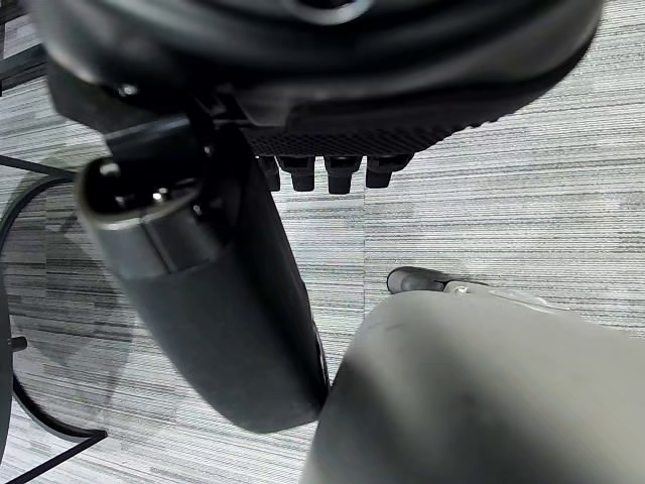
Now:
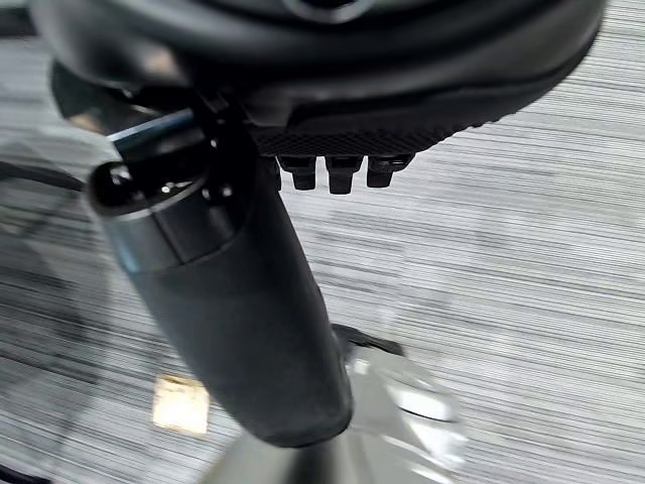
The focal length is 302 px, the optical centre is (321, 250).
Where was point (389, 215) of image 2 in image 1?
hidden
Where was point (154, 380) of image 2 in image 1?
hidden
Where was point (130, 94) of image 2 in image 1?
on the gripper
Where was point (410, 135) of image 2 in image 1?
on the gripper
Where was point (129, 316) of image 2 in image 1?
hidden
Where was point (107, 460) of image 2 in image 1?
[144, 404]
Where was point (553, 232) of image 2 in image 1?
hidden
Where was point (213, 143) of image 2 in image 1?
on the gripper
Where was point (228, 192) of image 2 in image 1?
on the gripper
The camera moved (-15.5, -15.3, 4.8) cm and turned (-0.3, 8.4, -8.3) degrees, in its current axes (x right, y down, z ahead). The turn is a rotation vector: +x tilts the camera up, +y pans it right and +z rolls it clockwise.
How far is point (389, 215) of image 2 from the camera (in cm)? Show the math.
Same point in image 1: hidden, so can't triangulate
Depth by eye ≈ 60.1 cm
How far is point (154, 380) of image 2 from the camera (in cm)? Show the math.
Same point in image 1: hidden, so can't triangulate
Depth by eye ≈ 67.6 cm
